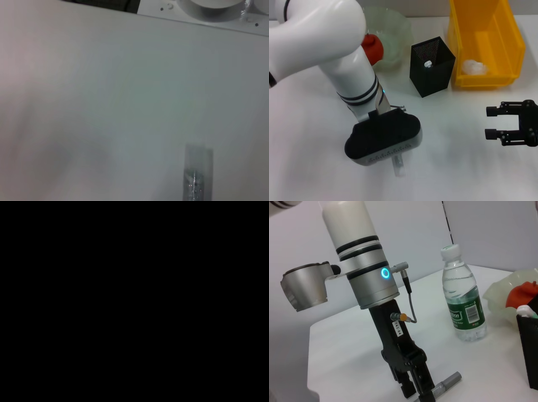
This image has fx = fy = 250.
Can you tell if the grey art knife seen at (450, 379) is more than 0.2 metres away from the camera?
yes
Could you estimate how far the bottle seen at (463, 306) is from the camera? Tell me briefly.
The bottle seen at (463, 306) sits about 0.447 metres away.
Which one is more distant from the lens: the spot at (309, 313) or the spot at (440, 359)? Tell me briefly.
My answer is the spot at (309, 313).
